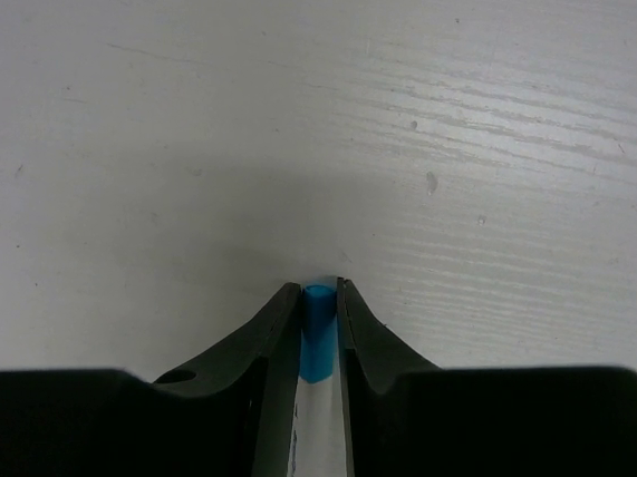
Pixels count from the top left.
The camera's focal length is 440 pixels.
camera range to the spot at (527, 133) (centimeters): 13
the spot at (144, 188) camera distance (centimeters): 15
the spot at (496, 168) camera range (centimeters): 14
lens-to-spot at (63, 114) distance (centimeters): 15
